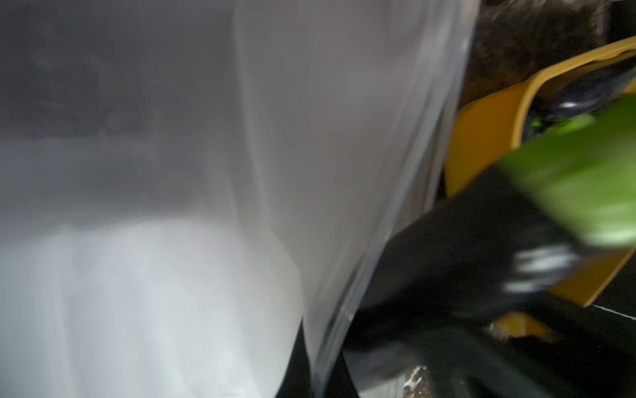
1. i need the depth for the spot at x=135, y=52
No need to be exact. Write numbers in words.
thirteen centimetres
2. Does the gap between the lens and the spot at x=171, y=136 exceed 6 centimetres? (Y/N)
Y
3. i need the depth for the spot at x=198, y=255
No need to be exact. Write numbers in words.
fifteen centimetres
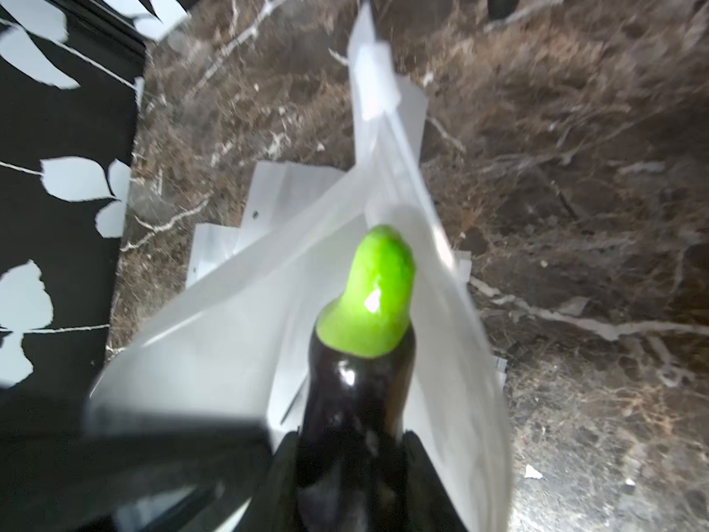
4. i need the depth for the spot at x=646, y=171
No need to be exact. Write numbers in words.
fifteen centimetres
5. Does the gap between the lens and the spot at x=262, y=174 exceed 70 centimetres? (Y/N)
N
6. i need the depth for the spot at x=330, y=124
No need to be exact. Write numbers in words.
twenty-six centimetres
